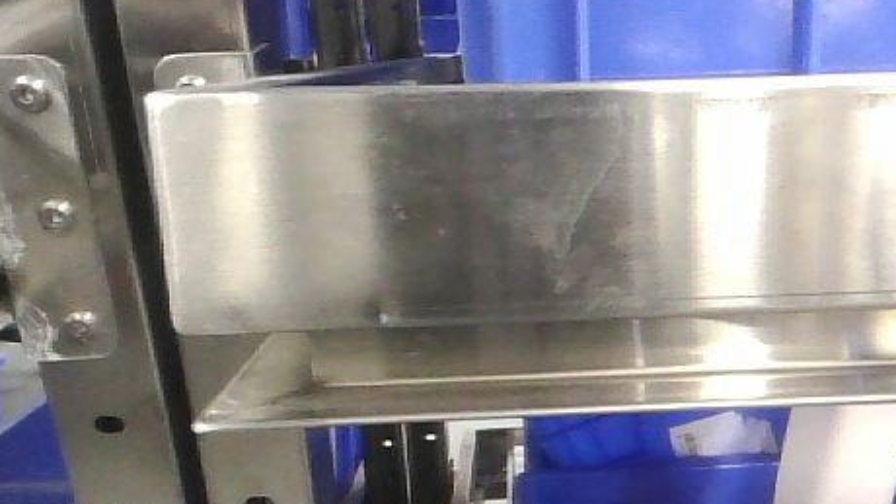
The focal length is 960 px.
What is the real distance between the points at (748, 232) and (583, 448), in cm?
68.1
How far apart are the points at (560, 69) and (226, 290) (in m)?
0.115
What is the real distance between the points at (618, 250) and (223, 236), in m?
0.113
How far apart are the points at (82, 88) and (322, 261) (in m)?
0.172
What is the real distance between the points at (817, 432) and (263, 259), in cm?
69.6
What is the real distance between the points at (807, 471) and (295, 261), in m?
0.693
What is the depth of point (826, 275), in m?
0.283
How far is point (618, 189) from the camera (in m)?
0.275
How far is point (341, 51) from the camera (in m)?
1.047
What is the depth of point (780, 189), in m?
0.277
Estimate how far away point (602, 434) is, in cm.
93.9
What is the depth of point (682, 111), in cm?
27.1
